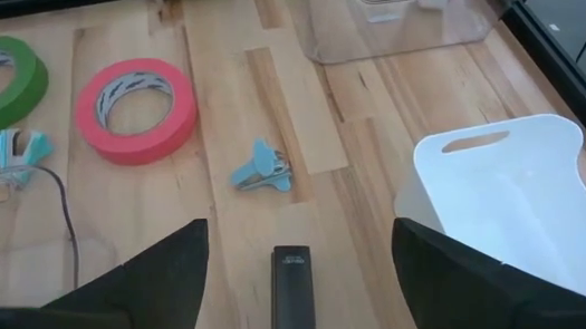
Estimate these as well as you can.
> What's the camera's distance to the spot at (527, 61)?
17.3 in.
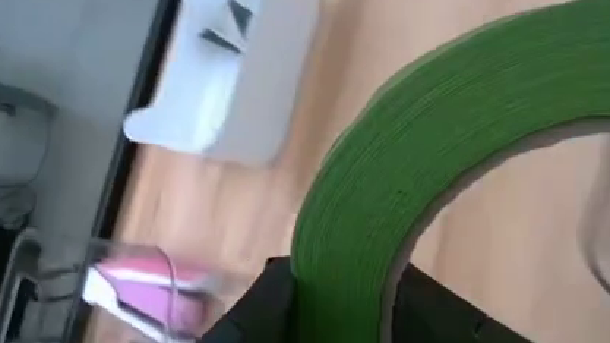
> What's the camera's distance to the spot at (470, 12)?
14.3 in.
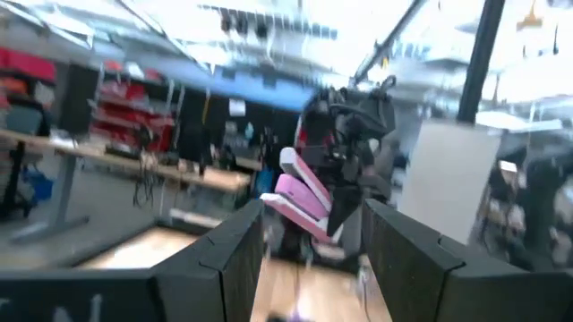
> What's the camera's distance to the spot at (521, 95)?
154.2 in.
